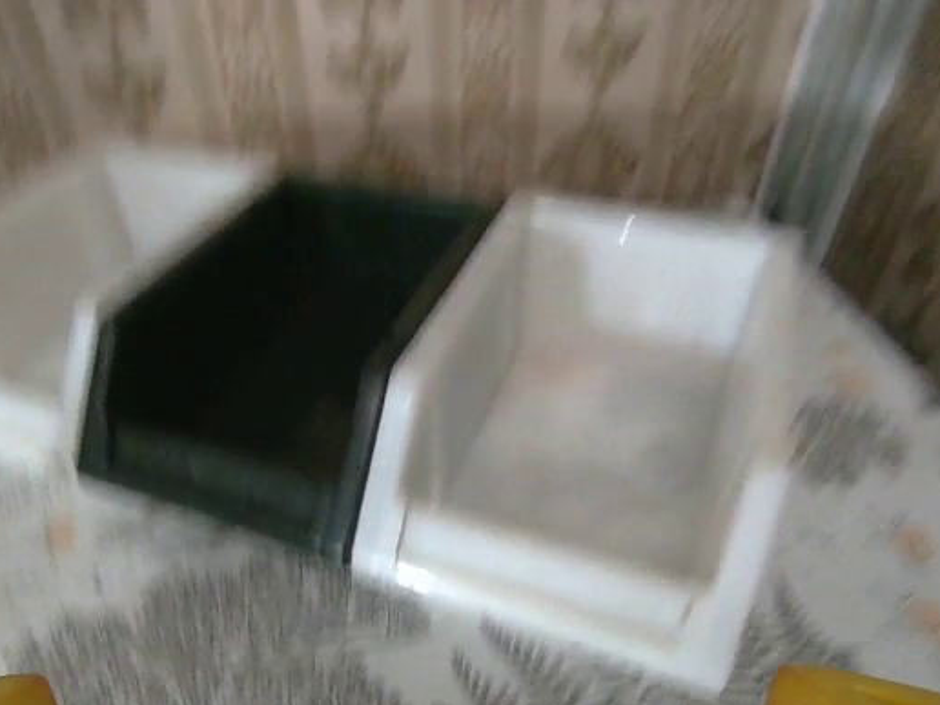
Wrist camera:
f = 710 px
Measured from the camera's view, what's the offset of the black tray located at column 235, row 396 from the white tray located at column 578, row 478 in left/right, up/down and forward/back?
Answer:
15.6 cm to the left, 3.7 cm up, 4.5 cm forward
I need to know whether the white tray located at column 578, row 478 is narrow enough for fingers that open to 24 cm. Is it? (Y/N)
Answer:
Y
